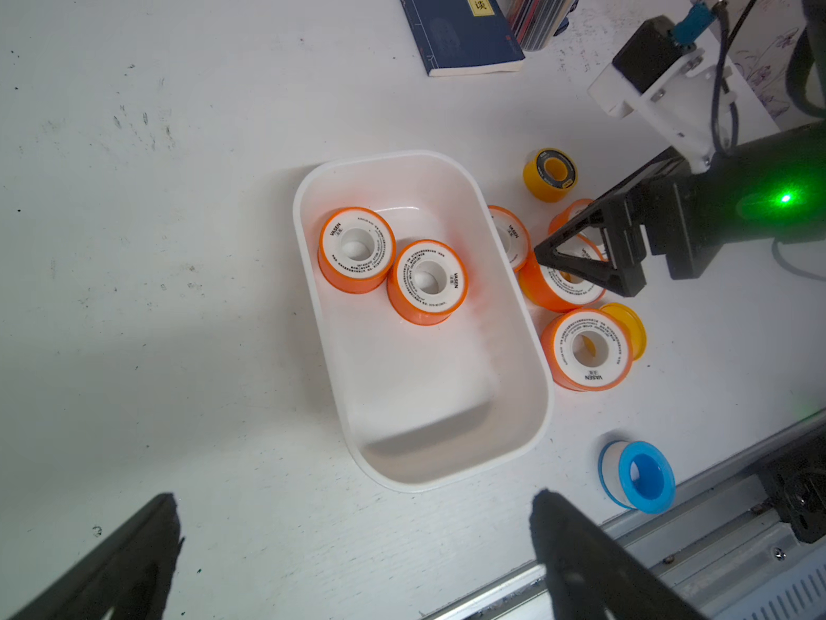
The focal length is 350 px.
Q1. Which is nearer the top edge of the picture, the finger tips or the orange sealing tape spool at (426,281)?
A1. The orange sealing tape spool at (426,281).

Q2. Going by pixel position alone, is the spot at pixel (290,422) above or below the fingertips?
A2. Above.

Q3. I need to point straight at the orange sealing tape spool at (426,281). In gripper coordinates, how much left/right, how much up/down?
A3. 5.8 centimetres to the right; 4.3 centimetres down.

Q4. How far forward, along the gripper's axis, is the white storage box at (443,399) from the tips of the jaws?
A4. Approximately 18.3 centimetres.

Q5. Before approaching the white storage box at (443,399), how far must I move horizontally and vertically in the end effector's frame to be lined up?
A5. 6.8 centimetres to the right; 11.8 centimetres down.

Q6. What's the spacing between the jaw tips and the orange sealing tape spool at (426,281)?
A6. Approximately 26.7 centimetres.

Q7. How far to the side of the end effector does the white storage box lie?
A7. 6.8 centimetres to the right.

